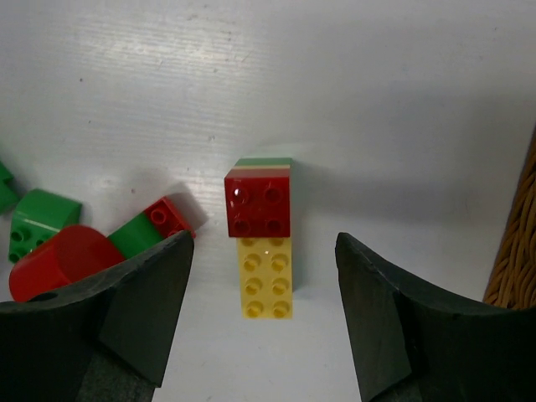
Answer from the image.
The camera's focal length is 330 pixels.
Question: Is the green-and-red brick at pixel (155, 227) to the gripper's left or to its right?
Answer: left

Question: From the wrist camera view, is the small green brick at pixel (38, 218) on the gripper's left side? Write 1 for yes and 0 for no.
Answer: 1

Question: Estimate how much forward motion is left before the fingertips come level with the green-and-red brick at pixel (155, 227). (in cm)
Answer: 3.1

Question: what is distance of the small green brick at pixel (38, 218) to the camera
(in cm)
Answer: 20.3

